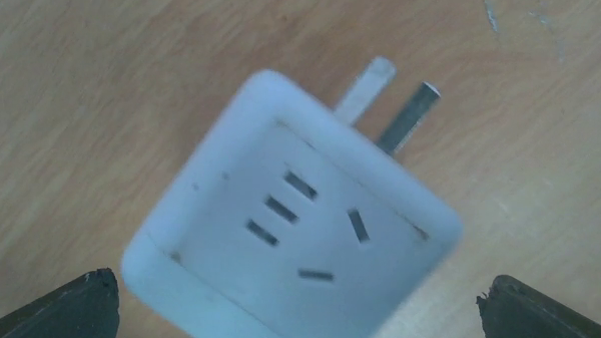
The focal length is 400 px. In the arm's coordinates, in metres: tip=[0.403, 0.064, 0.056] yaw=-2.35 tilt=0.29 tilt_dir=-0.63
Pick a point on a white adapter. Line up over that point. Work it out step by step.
White adapter: at (290, 235)
Going straight down, the gripper lands at: (300, 296)
Gap right in the picture ≈ -0.001 m
Gap up in the picture ≈ 0.021 m
Picture right, in the arm's axes = (cos(yaw), sin(yaw)) = (cos(-2.35), sin(-2.35)) = (-0.703, -0.711)
Picture up, in the arm's axes = (-sin(yaw), cos(yaw)) = (0.711, -0.703)
Move = gap right × picture right + gap up × picture up = -0.001 × (-0.703, -0.711) + 0.021 × (0.711, -0.703) = (0.016, -0.014) m
Target = tip + move = (0.403, 0.064) + (0.016, -0.014) = (0.419, 0.050) m
Length of the move = √(0.016² + (-0.014)²) = 0.021 m
Lined up before the move (within 0.02 m)? 0.021 ≥ 0.02, so no
